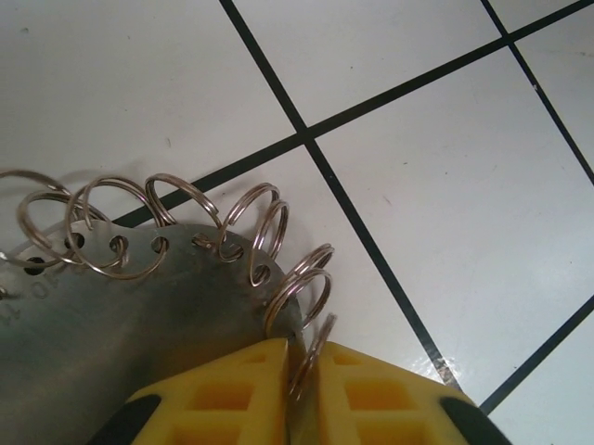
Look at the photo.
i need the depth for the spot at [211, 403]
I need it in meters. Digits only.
0.070
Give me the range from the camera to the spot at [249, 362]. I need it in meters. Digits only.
0.078
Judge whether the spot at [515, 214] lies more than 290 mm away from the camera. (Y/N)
N.
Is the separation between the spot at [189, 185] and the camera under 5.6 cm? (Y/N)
N.
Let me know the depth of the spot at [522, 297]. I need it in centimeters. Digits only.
12.3
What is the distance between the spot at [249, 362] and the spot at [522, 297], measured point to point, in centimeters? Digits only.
9.8
